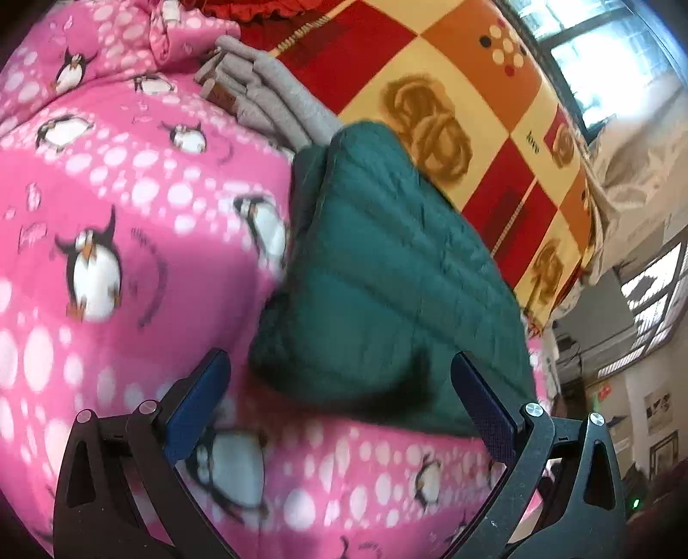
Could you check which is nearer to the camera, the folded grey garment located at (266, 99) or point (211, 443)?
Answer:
Point (211, 443)
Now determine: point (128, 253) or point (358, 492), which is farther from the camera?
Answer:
Point (358, 492)
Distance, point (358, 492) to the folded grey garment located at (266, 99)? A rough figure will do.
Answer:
34cm
